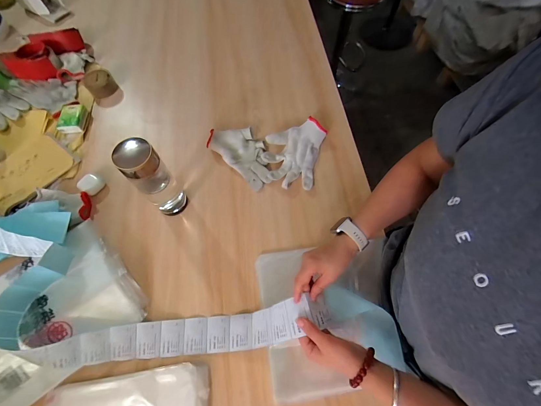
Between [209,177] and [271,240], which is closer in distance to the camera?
[271,240]

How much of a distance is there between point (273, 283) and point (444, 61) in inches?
70.00

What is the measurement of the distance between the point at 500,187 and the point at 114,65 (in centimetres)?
96.1

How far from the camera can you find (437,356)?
0.803ft

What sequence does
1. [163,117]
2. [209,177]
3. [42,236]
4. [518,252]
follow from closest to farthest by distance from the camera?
[518,252]
[42,236]
[209,177]
[163,117]

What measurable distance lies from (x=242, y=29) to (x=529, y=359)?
0.944 m

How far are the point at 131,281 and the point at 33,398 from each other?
217mm

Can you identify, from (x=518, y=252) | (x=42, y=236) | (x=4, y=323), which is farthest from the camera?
(x=42, y=236)

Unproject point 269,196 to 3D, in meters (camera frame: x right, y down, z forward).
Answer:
(-0.003, -0.015, 0.585)

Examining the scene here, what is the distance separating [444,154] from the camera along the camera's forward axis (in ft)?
1.021

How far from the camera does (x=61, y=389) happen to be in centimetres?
42.3

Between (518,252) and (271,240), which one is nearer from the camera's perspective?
(518,252)

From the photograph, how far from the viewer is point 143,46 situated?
2.706 feet

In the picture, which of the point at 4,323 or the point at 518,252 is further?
the point at 4,323

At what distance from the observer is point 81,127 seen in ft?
2.131

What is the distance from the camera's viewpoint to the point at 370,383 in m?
0.341

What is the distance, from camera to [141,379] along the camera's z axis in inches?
16.93

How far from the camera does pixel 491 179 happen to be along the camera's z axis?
8.67 inches

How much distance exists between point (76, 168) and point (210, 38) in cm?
54.4

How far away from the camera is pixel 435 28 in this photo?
144.6cm

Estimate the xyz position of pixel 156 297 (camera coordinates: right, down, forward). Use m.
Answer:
(-0.216, 0.178, 0.486)

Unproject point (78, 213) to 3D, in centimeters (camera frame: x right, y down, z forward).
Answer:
(-40.5, 2.2, 54.7)

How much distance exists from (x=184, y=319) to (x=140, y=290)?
3.97 inches
